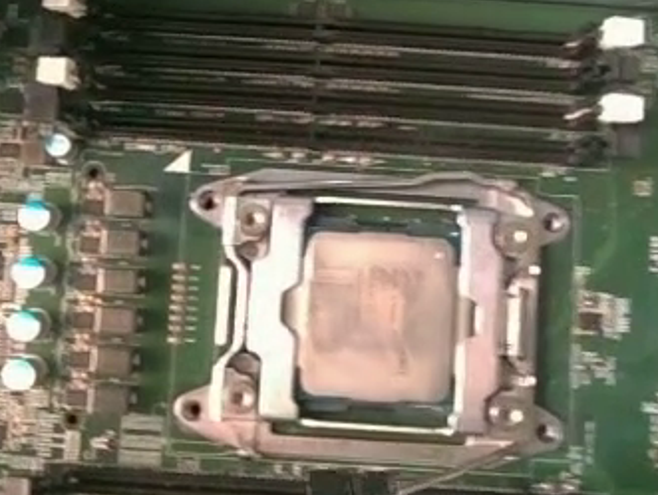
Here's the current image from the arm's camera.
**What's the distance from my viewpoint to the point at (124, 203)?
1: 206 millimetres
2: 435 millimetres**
1

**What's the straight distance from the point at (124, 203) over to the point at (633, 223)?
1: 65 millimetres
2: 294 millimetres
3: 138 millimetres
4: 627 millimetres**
3

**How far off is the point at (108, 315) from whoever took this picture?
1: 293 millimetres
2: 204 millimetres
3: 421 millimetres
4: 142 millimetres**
2

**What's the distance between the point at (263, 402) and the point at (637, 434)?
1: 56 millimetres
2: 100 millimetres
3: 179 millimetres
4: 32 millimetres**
2

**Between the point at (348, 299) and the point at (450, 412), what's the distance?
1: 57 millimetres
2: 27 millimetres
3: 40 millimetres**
3

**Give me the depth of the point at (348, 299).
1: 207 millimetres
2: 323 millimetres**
1

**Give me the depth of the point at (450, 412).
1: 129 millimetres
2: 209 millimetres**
2

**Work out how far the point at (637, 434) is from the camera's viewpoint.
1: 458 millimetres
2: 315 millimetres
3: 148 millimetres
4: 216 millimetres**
4

